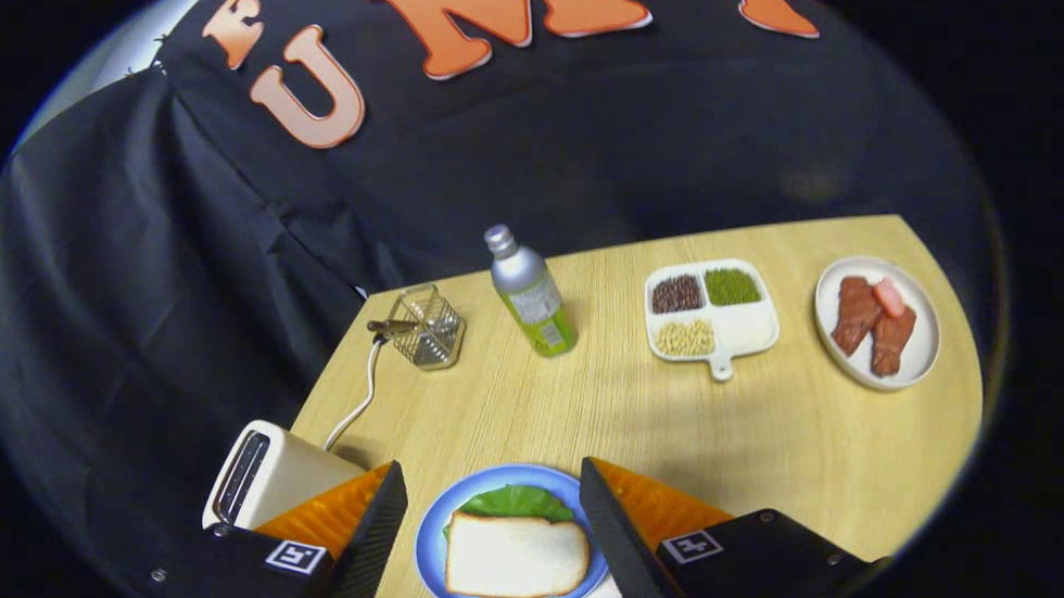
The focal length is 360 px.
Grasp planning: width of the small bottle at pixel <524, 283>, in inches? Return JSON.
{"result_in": 2.3}

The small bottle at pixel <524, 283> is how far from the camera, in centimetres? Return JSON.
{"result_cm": 36.5}

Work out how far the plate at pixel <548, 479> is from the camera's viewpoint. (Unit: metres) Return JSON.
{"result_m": 0.307}

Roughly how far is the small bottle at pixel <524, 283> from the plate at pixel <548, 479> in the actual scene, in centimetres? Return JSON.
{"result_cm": 22.6}

